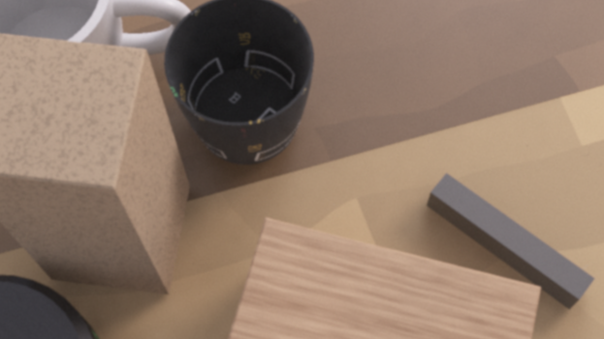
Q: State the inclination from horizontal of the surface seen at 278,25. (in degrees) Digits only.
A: 85
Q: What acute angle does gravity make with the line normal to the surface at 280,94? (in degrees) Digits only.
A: 0
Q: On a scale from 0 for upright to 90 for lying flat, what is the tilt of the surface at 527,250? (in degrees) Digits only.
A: 90
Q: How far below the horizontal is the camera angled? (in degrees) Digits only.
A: 67
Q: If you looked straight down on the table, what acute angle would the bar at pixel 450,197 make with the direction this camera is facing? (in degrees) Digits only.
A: 49
